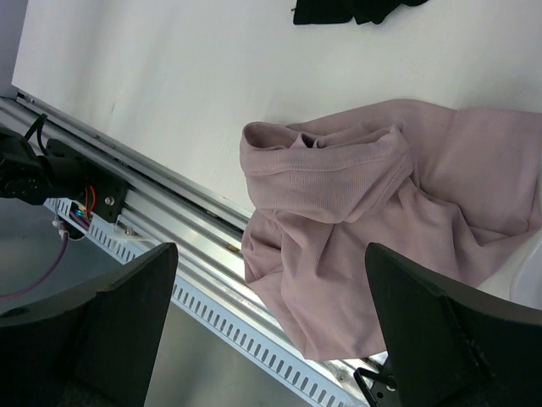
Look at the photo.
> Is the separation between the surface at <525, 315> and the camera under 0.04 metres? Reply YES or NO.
NO
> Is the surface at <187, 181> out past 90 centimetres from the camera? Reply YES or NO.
NO
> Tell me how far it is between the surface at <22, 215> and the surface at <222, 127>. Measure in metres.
About 0.470 metres
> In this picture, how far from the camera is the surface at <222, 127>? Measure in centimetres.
About 41.9 centimetres
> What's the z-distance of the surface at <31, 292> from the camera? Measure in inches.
About 24.1 inches
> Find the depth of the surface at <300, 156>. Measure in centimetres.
About 30.3 centimetres
